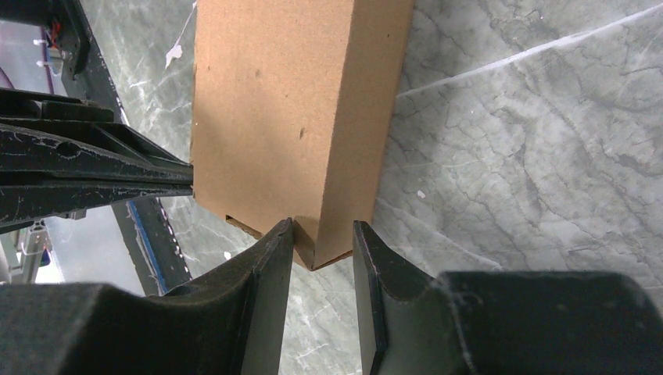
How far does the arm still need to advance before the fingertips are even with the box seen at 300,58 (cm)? 4.0 cm
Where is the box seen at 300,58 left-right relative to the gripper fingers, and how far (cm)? 0.9 cm left
